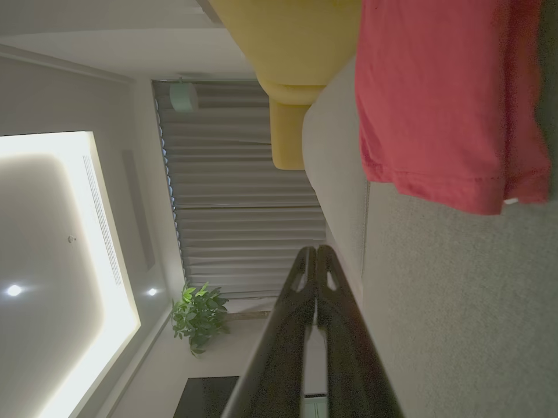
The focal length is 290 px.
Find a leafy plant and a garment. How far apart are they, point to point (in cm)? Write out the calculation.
Leafy plant: at (198, 309), depth ≈ 337.6 cm
Garment: at (449, 71), depth ≈ 13.1 cm
Difference in the image plane ≈ 174.1 cm
Depth difference = 337.6 - 13.1 = 324.5 cm
Distance = √(difference in the image plane² + depth difference²) = √(174.1² + 324.5²) = 368.3 cm
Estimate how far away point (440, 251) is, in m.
0.21
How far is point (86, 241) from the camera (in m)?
2.80
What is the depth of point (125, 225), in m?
3.20
